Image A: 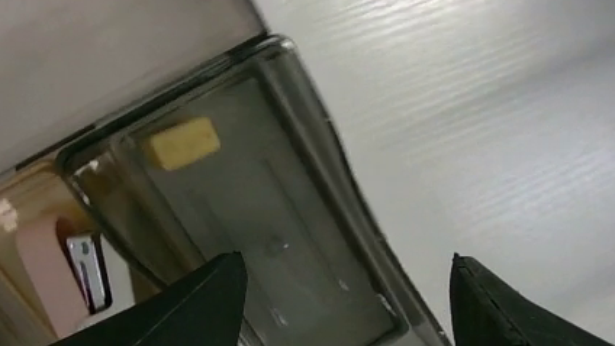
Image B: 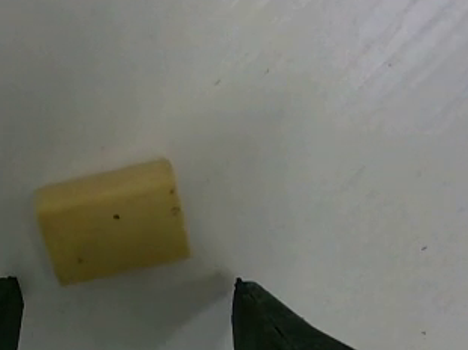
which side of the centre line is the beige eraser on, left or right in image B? left
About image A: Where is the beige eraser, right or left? left
